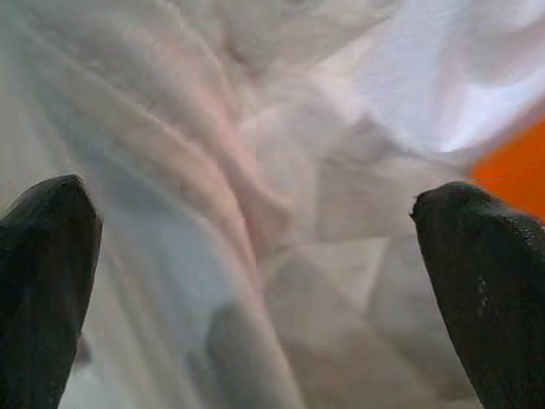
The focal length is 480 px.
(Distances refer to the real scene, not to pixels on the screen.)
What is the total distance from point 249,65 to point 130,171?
94.7 cm

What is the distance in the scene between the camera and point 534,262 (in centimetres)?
6.7

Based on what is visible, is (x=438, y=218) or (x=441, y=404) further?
(x=441, y=404)

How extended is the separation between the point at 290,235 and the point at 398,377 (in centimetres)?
31.0

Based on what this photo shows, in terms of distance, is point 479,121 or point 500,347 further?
point 479,121

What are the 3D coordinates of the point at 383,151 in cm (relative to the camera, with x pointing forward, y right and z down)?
(103.5, 23.6, -11.5)

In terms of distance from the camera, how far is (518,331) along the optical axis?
68 mm

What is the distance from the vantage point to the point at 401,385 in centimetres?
84.0

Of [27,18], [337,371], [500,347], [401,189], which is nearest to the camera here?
[500,347]

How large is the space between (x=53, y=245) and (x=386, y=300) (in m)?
0.867

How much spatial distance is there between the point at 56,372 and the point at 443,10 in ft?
2.770

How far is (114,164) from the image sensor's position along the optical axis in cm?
17.1

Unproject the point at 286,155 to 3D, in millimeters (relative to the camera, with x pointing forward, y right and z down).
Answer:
(975, 26, -99)

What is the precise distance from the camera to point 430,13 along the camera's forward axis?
2.640 feet

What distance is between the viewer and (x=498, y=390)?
0.073 metres

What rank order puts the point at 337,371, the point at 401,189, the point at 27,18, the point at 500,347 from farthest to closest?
the point at 401,189 > the point at 337,371 > the point at 27,18 > the point at 500,347

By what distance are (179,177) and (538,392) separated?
13.5 centimetres

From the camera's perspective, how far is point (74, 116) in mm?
167

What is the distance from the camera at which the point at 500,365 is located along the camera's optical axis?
2.85 inches

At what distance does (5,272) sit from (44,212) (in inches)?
0.65

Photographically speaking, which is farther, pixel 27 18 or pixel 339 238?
pixel 339 238

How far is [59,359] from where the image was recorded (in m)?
0.076

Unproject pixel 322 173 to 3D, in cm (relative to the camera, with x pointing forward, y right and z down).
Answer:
(97.4, 10.0, -6.2)
